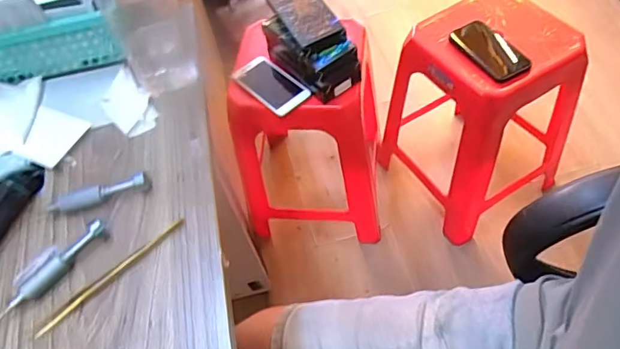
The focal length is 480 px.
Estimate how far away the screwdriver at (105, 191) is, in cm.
40.5
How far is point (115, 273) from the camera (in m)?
0.364
